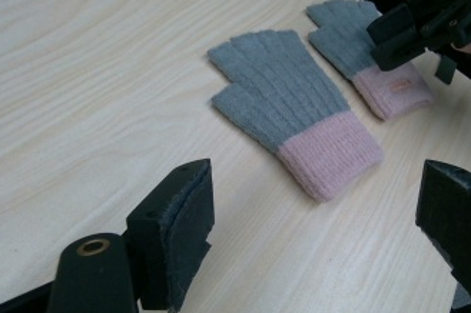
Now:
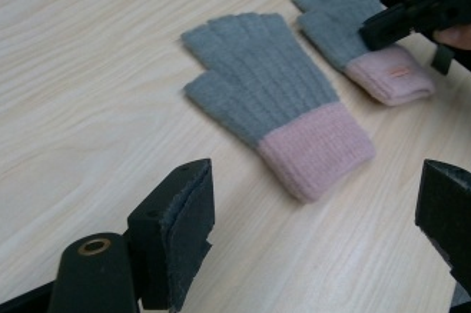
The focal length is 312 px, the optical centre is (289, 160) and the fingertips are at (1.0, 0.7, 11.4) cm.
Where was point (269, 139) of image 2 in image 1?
[288, 145]
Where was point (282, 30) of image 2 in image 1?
[297, 45]
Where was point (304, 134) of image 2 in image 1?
[319, 140]
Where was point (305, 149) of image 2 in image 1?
[320, 153]
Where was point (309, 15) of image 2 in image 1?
[320, 30]
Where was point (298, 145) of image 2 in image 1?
[314, 150]
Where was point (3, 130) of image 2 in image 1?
[60, 137]
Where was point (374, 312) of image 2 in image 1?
[384, 301]
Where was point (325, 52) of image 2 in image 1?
[336, 64]
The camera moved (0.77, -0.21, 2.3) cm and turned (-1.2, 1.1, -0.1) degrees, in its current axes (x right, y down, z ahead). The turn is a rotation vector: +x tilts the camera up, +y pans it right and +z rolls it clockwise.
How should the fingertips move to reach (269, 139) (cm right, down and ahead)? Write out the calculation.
Same point in image 1: (288, 145)
Lens distortion: small
Corrected for the turn = (288, 145) rotated by (1.2, -1.1, 0.1) degrees = (282, 138)
Shift in x = 282 - 269 = 13 px
Pixels from centre = 282 - 289 = -7 px
Depth = (focal length * move right - pixels from centre * move ahead) / shift = (312 * 0.77 - (-7) * 2.3) / 13 = (240.24 - (-16.1)) / 13 = 256.34 / 13 = 19.7 cm
Right of the camera = (x - centre x) * depth / focal length = (269 - 289) * 19.7 / 312 = -1.3 cm
Down from the camera = (y - centre y) * depth / focal length = (139 - 160) * 19.7 / 312 = -1.3 cm
Offset = (right, down, depth) - fingertips = (-1.3, -1.3, 19.7) - (1.0, 0.7, 11.4) = (-2.3, -2.0, 8.3) cm
Between the fingers? no
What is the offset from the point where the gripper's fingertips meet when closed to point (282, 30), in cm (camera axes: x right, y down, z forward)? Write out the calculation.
Same point in image 1: (297, 45)
Lens distortion: small
Corrected for the turn = (297, 45) rotated by (1.2, -1.1, 0.1) degrees = (291, 38)
Shift in x = 291 - 282 = 9 px, too small to triangulate
Depth by eye ~ 26.3 cm
Right of the camera = (x - centre x) * depth / focal length = (282 - 289) * 26.3 / 312 = -0.6 cm
Down from the camera = (y - centre y) * depth / focal length = (30 - 160) * 26.3 / 312 = -11.0 cm
Offset = (right, down, depth) - fingertips = (-0.6, -11.0, 26.3) - (1.0, 0.7, 11.4) = (-1.6, -11.7, 14.9) cm
Between the fingers? no
